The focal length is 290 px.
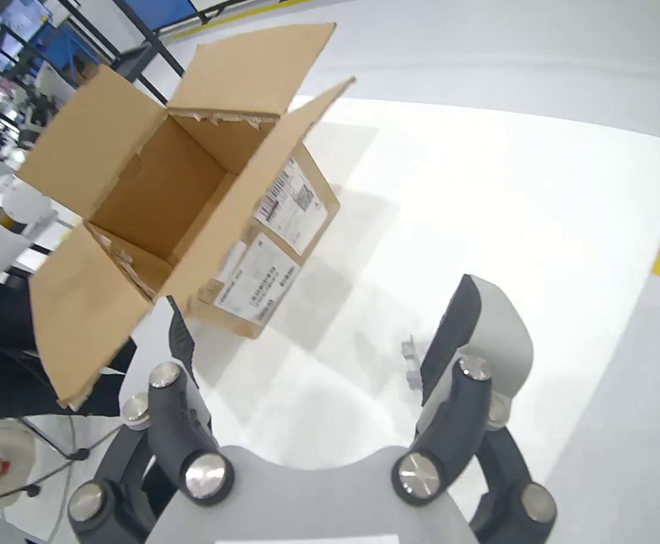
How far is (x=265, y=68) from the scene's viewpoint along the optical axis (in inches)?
13.58

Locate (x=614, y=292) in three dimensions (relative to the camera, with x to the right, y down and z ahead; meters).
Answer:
(0.263, 0.020, 0.257)

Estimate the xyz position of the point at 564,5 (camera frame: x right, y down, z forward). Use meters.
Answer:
(1.067, -1.217, 1.202)

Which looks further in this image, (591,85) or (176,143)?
(591,85)

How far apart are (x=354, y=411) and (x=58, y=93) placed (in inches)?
29.70

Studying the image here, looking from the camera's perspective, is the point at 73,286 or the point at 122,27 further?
the point at 122,27

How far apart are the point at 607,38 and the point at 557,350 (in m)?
1.564

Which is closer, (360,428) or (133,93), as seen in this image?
(360,428)

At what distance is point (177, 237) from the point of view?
55.3 centimetres

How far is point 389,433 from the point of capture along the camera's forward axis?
0.950ft

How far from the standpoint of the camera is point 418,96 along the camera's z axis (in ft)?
4.381

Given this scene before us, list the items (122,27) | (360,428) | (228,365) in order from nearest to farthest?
(360,428) < (228,365) < (122,27)

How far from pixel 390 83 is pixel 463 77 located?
35.6 centimetres

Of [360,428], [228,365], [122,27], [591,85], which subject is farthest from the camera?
[122,27]

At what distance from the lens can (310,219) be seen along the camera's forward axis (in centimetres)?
38.6

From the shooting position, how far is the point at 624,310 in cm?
24.9

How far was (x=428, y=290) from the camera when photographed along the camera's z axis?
0.330 m

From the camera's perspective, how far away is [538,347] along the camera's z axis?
0.267 m

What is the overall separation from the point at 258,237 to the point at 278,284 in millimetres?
83

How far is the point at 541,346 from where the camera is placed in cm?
26.6

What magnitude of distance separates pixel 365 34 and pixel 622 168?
1984 mm

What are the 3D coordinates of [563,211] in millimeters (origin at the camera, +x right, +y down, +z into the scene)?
(247, -61, 300)

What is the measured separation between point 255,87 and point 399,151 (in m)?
0.215
